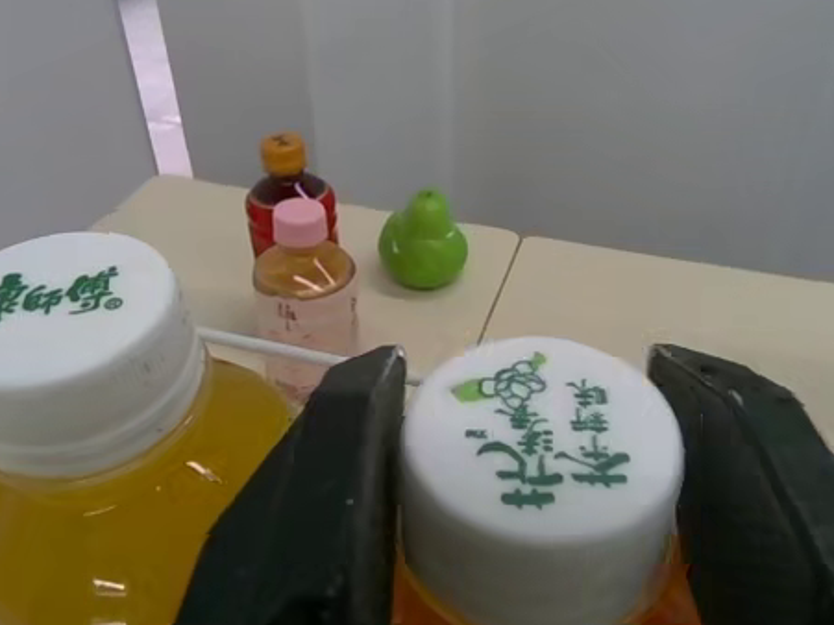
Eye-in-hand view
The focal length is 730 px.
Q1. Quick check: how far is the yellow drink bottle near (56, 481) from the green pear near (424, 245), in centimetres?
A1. Roughly 47.5 cm

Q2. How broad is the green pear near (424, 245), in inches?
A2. Roughly 2.7 in

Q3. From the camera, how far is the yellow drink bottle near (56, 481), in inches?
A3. Roughly 3.7 in

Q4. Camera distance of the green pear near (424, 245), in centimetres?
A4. Roughly 56.3 cm

